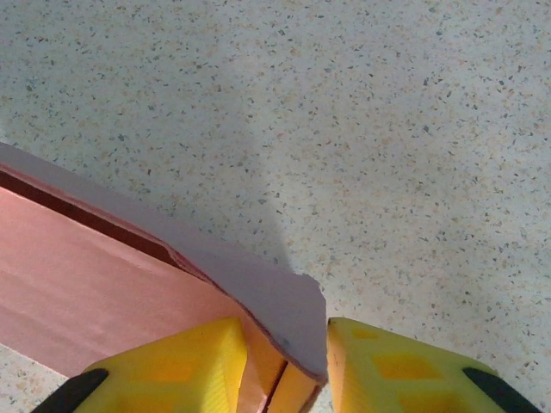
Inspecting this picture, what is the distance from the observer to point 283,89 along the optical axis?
0.214m

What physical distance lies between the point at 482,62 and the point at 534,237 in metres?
0.115

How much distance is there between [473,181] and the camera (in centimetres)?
20.2

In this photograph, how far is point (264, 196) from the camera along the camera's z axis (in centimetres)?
20.2

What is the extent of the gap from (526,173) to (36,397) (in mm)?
312

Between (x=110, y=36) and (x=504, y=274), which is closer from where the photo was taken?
(x=504, y=274)

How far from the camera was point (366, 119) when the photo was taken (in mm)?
209

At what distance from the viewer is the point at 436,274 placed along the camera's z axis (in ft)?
0.632

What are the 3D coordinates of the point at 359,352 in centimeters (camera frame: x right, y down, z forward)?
(1.7, 2.9, 6.9)

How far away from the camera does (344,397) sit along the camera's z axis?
72 millimetres

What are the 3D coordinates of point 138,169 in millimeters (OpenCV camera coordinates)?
(-85, -25, 206)

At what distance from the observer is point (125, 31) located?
8.77 inches

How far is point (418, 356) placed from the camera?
0.225ft

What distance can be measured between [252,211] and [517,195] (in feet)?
0.521

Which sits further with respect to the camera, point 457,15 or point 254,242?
point 457,15

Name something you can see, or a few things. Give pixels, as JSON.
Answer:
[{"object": "box", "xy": [86, 284]}]

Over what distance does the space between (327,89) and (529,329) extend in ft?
0.597
